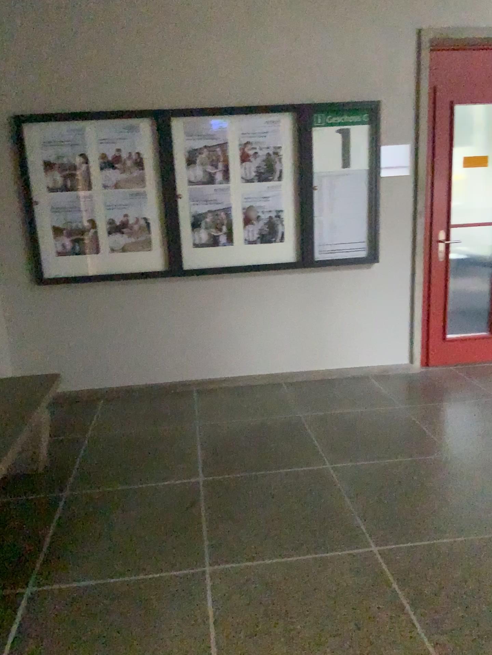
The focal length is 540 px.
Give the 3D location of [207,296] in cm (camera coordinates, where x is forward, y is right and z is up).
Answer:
(402, -28, 17)

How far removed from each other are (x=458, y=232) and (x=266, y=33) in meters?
2.01

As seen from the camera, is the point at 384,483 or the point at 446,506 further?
the point at 384,483

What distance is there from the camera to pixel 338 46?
372cm

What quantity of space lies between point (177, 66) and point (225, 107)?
0.41 metres

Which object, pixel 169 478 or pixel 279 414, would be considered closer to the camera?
pixel 169 478

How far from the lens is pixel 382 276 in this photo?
4117mm

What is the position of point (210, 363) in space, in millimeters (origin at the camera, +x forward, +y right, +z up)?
(4129, -264, -327)

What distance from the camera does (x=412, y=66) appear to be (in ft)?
12.5

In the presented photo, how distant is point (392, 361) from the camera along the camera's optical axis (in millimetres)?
4270

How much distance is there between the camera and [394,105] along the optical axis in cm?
384

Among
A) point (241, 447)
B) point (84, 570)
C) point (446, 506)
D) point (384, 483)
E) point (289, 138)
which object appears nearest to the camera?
point (84, 570)

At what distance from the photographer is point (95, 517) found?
97.8 inches

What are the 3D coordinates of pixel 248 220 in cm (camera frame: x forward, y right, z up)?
(391, 3, 72)

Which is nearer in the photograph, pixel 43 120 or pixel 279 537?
pixel 279 537

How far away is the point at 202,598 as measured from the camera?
1956 millimetres

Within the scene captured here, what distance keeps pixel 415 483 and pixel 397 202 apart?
2.17m

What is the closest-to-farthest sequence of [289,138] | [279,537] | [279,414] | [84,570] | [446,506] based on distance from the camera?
[84,570] → [279,537] → [446,506] → [279,414] → [289,138]

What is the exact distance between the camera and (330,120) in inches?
150

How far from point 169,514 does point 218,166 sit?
2376mm

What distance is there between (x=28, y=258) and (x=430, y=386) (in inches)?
118

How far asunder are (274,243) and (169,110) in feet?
3.82

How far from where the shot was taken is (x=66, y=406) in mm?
3746
